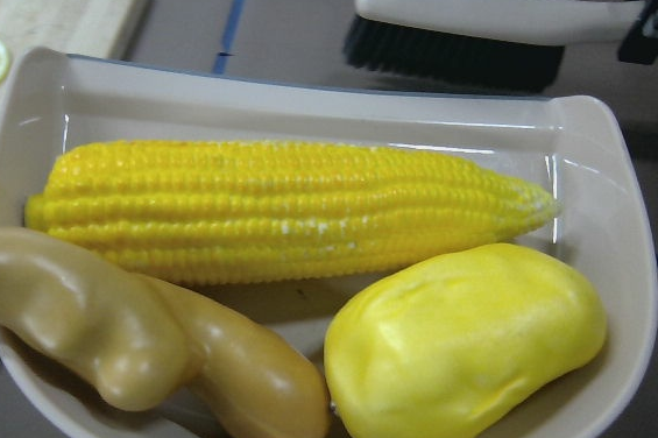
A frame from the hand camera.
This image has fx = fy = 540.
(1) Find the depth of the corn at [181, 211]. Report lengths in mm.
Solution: around 169 mm
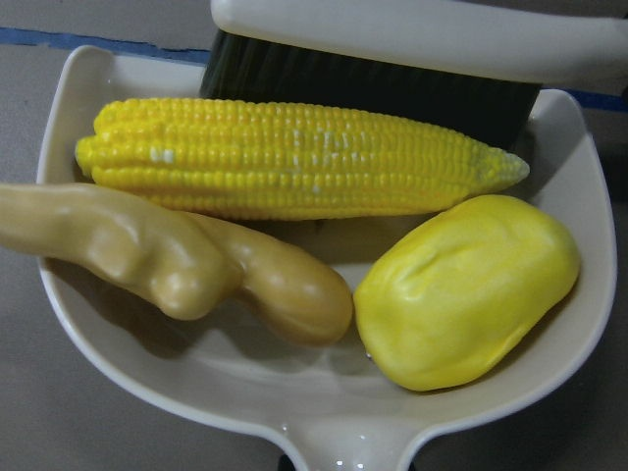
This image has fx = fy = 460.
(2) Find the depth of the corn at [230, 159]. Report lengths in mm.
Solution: around 162 mm
